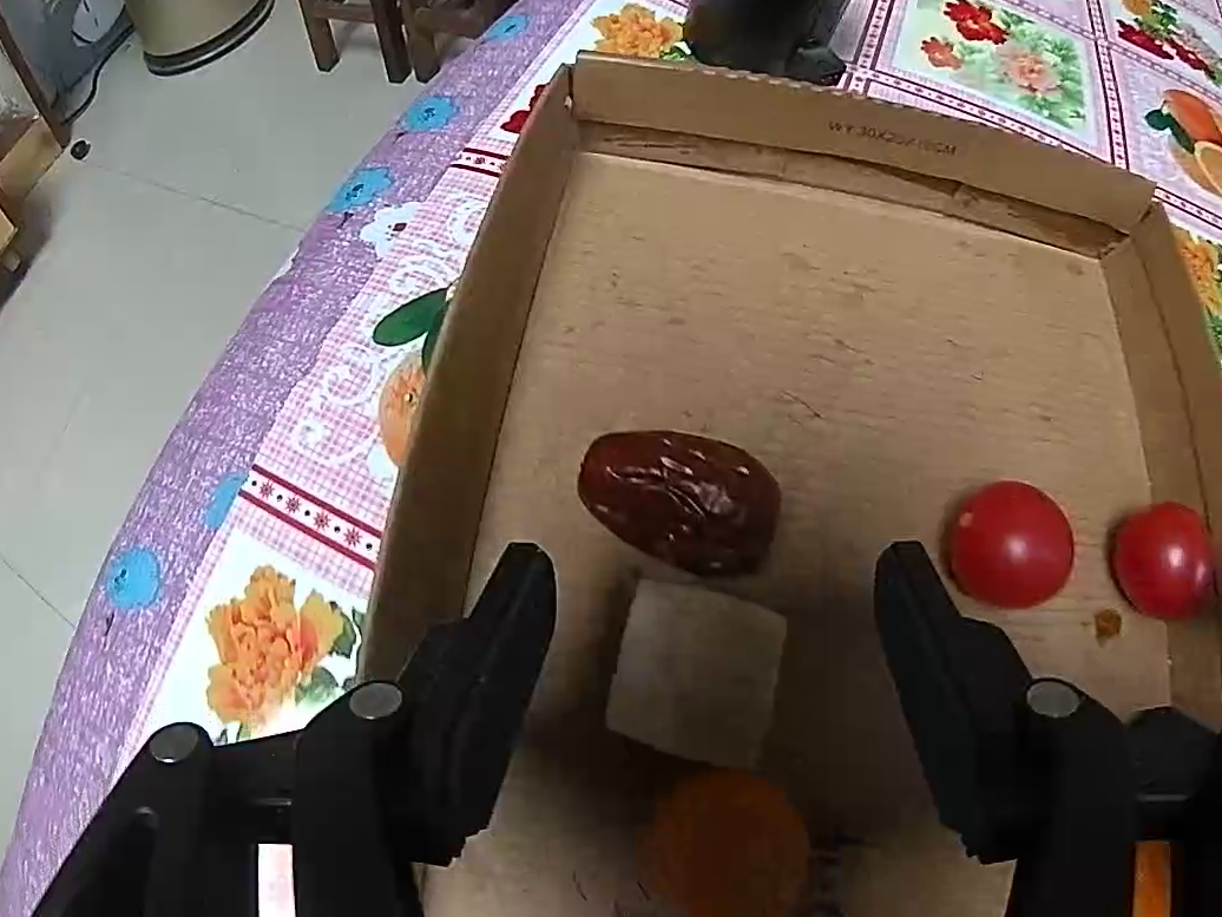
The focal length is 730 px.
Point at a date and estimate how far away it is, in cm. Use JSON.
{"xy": [678, 500], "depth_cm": 14.9}
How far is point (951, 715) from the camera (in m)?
0.079
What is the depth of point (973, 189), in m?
0.226
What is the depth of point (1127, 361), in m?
0.218
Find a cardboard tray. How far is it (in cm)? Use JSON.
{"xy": [866, 136], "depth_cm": 21.1}
